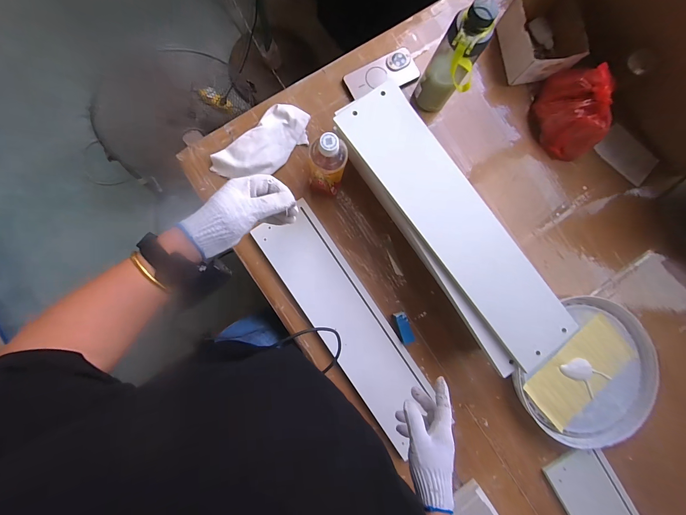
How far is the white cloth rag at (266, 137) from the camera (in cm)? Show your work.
Endpoints: (225, 177), (306, 112)
True span ≈ 21.7 cm
Apparent span = sqrt((306 - 225)^2 + (177 - 112)^2) = 104 px
Focal length ≈ 290 px
Depth = focal length * true span / apparent span = 290 * 21.7 / 104 = 60.5 cm
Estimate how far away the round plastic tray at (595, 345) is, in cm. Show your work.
Endpoints: (633, 315), (552, 438)
True span ≈ 31.9 cm
Apparent span = sqrt((633 - 552)^2 + (438 - 315)^2) = 147 px
Depth = focal length * true span / apparent span = 290 * 31.9 / 147 = 62.9 cm
